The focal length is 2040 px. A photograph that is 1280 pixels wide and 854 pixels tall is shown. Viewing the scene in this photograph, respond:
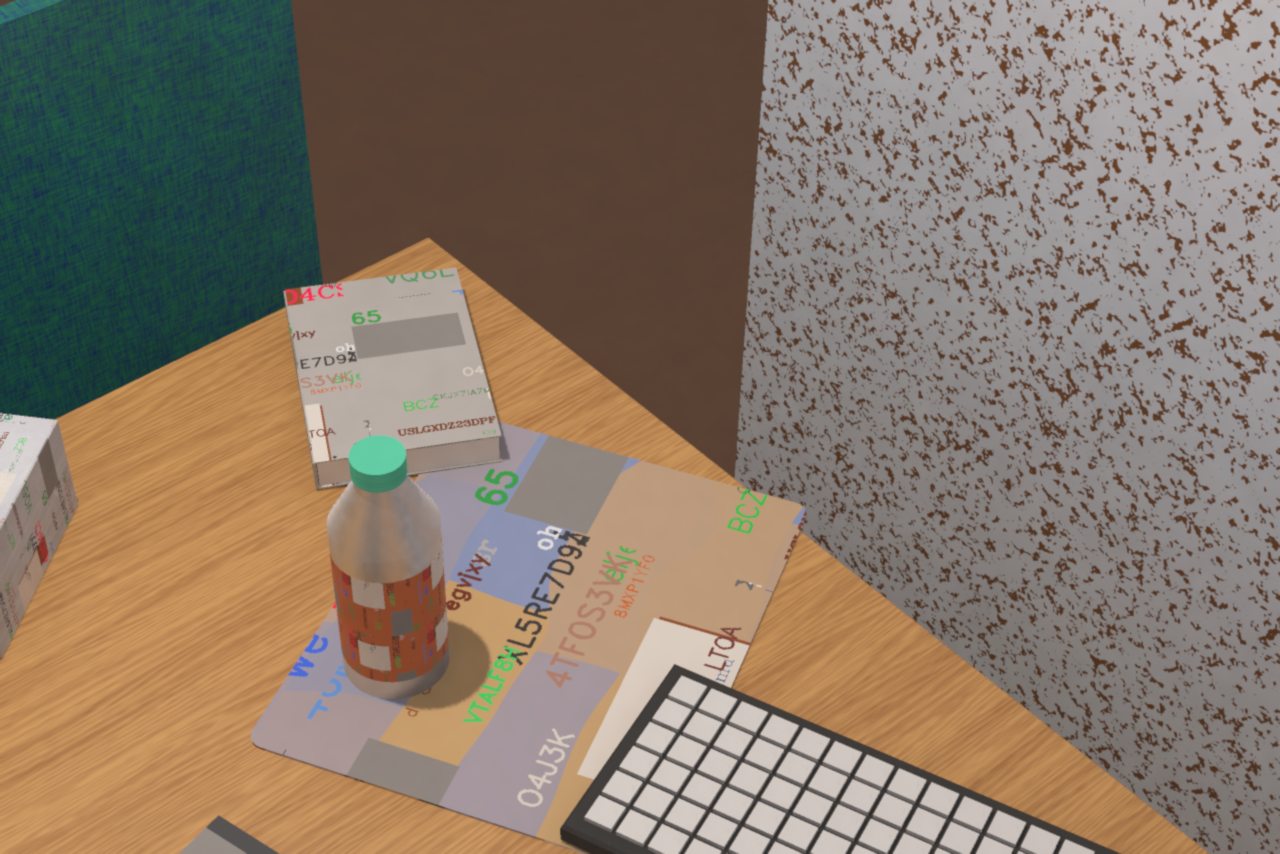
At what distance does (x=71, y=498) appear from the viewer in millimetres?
1252

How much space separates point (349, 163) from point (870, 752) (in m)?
1.827

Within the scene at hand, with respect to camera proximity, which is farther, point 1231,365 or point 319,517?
point 1231,365

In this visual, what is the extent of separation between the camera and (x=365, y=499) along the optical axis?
107.1 cm

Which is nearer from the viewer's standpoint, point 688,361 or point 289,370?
point 289,370

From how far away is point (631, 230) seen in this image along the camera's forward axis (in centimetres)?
268.6

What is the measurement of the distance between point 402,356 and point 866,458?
57.4cm

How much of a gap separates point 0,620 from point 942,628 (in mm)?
906

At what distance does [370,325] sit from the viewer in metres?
1.358

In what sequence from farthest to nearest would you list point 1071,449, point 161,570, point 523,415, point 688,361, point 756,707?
1. point 688,361
2. point 1071,449
3. point 523,415
4. point 161,570
5. point 756,707

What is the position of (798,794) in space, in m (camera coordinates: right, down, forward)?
(0.085, 0.197, 1.095)

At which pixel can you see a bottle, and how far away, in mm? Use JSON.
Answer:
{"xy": [388, 575], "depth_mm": 1086}

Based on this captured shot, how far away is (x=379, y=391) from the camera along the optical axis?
131.1 cm

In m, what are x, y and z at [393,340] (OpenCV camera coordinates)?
(-0.163, -0.057, 1.348)

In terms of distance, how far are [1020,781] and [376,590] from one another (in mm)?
368

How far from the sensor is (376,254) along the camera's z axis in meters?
2.638

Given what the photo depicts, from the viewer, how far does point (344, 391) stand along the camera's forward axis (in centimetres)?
131.0

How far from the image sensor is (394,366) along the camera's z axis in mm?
1329
